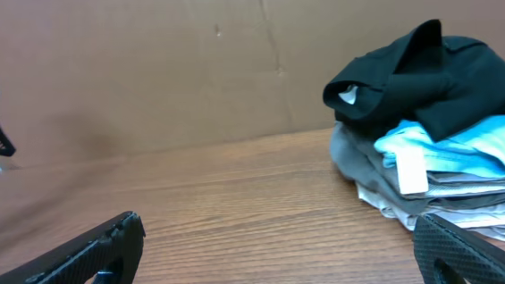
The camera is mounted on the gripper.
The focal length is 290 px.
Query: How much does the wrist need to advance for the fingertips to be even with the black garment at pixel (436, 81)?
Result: 24.5 cm forward.
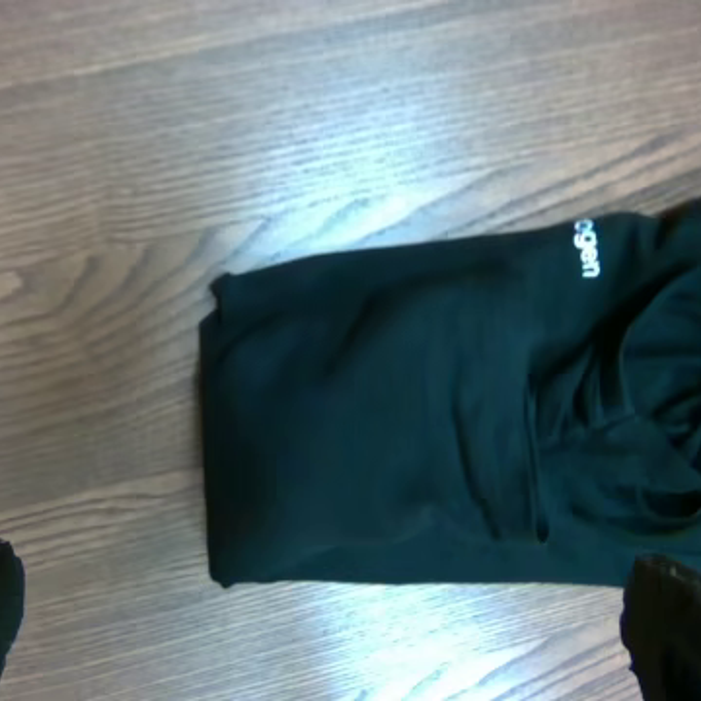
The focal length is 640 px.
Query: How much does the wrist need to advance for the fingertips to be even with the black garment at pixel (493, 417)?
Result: 19.8 cm forward.
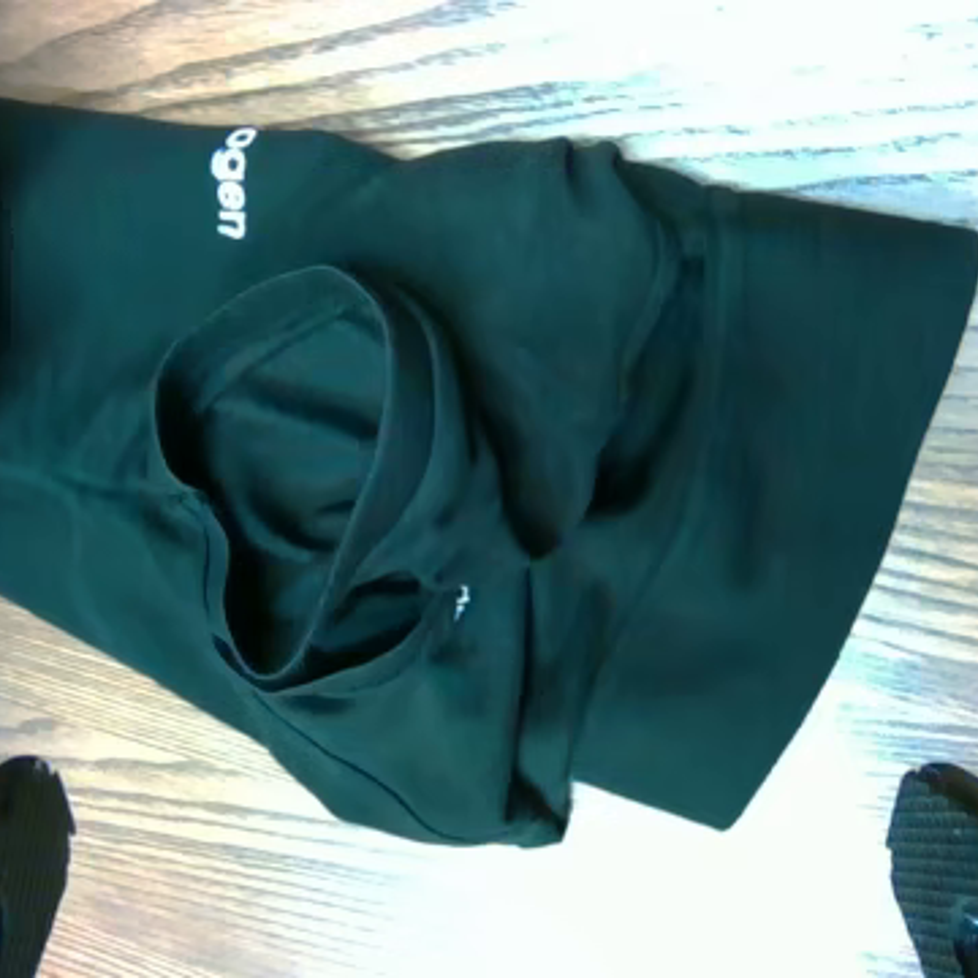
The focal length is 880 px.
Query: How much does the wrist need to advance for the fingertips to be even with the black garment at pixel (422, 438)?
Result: 13.0 cm forward.
